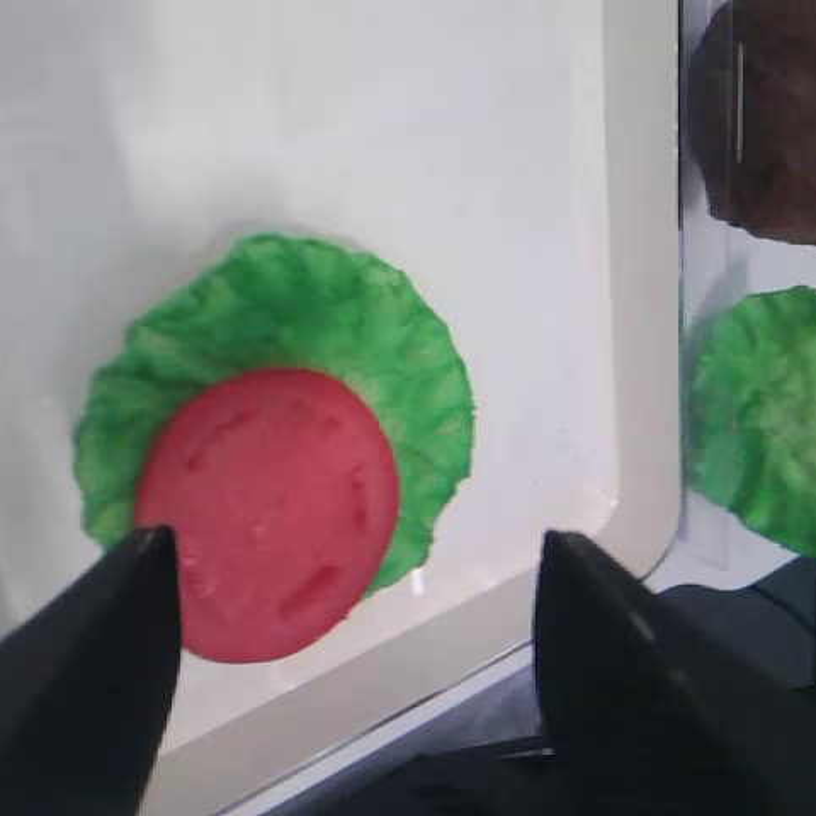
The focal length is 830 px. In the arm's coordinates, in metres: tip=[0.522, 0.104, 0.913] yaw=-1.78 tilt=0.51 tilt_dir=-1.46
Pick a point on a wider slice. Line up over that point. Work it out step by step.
Wider slice: pixel (271, 475)
Where the gripper would land: (155, 400)
Error right in the picture: about 0.027 m
Error up in the picture: about -0.022 m
Picture right, in the arm's axes = (cos(yaw), sin(yaw)) = (cos(-1.78), sin(-1.78)) = (-0.208, -0.978)
Picture up, in the arm's axes = (-sin(yaw), cos(yaw)) = (0.978, -0.208)
Move = error right * picture right + error up * picture up = 0.027 * (-0.208, -0.978) + (-0.022) * (0.978, -0.208) = (-0.027, -0.022) m
New position = tip + move = (0.522, 0.104) + (-0.027, -0.022) = (0.495, 0.082) m
Distance to move = sqrt((-0.027)^2 + (-0.022)^2) = 0.035 m
Lined up already (within 0.02 m)? 0.035 >= 0.02, so no
